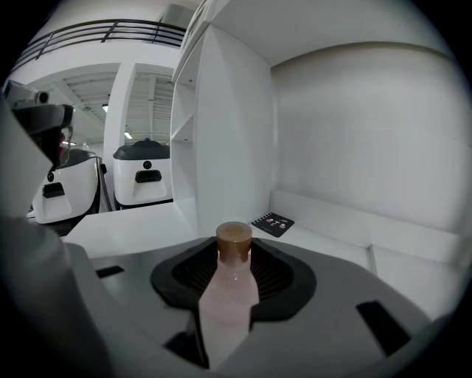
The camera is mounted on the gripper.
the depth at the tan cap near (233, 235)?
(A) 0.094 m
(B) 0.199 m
A
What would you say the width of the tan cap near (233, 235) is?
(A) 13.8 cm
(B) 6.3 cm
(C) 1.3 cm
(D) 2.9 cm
D
